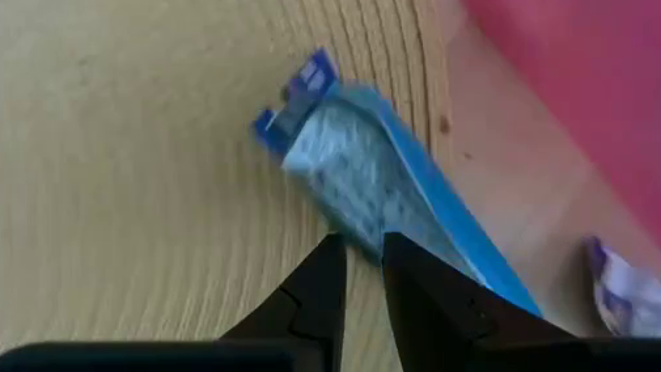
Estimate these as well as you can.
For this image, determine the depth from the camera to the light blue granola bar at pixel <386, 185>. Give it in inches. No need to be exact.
approximately 4 in

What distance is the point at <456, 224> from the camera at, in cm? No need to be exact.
approximately 12 cm

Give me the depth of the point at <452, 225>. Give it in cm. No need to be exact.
approximately 12 cm

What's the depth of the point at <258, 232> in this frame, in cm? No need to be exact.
approximately 13 cm

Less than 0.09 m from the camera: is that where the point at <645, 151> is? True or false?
false

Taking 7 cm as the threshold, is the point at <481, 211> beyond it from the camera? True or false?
true

